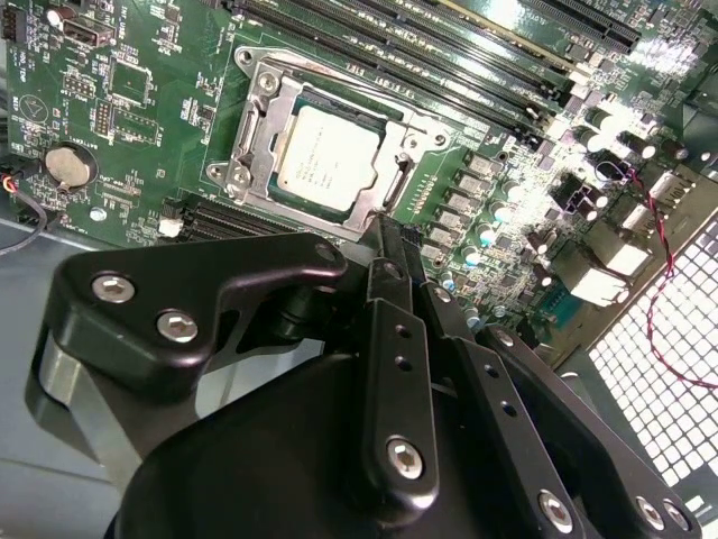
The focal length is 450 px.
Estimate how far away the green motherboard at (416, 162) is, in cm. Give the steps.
Real size ≈ 30.4 cm
Opposite edges: (43, 162), (679, 162)
Size in the image = 679 - 43 = 636 px
Distance = focal length × real size / size in the image = 450 × 30.4 / 636 = 21.5 cm
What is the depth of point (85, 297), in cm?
6.8
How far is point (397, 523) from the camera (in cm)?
6.1
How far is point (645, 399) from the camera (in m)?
0.19
